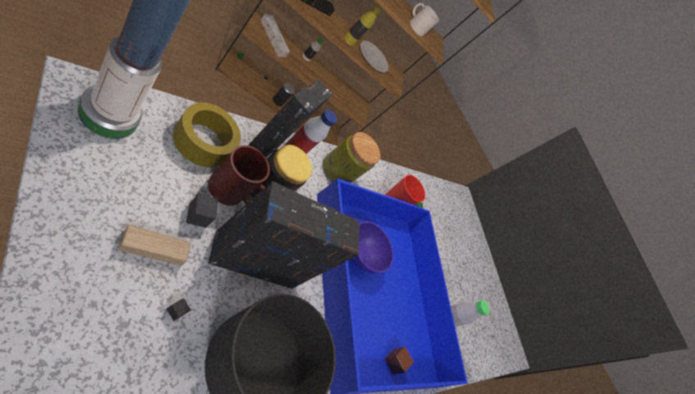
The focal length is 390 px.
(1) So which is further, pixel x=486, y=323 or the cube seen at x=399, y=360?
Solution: pixel x=486, y=323
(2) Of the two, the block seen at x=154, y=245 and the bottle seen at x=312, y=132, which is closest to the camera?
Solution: the block
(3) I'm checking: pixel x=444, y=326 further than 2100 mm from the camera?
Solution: no
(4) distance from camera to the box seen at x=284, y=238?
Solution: roughly 561 mm
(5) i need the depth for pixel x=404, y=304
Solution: roughly 894 mm
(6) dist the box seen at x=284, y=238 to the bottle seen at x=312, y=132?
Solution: roughly 299 mm
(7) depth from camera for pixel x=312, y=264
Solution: roughly 632 mm
